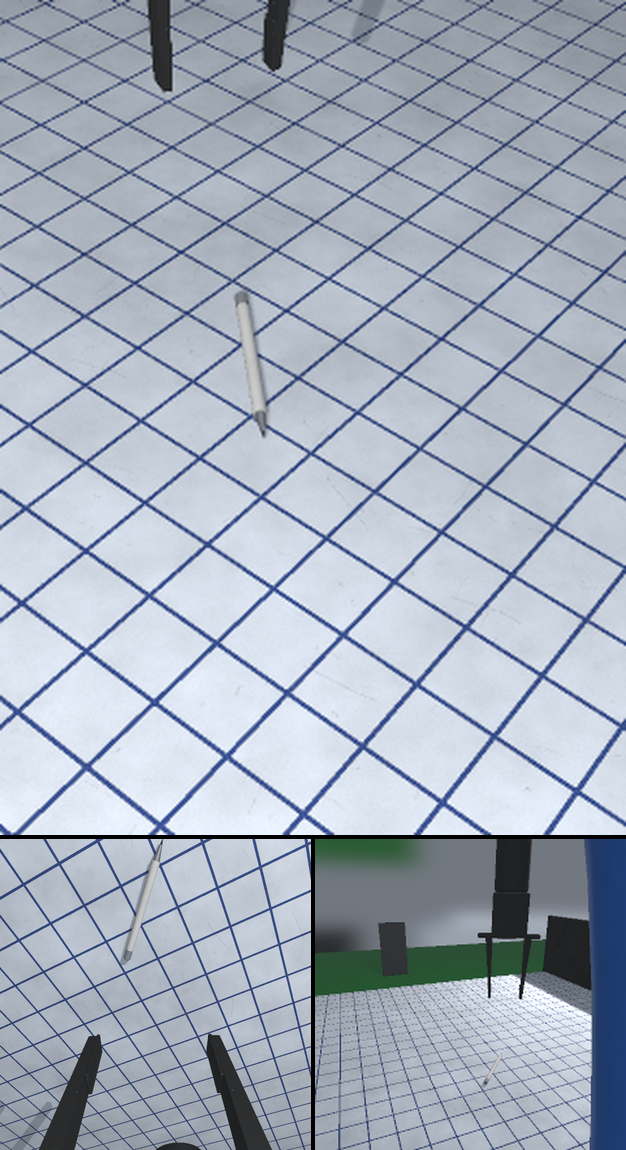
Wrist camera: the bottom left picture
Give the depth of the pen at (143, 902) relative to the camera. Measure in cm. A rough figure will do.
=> 23 cm
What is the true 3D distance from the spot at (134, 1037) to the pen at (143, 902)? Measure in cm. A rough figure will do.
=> 16 cm
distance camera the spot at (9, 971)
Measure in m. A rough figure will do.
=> 0.27 m
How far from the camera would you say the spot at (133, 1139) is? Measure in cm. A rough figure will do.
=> 43 cm
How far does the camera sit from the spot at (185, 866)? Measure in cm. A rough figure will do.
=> 22 cm
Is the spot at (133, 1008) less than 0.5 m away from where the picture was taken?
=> Yes
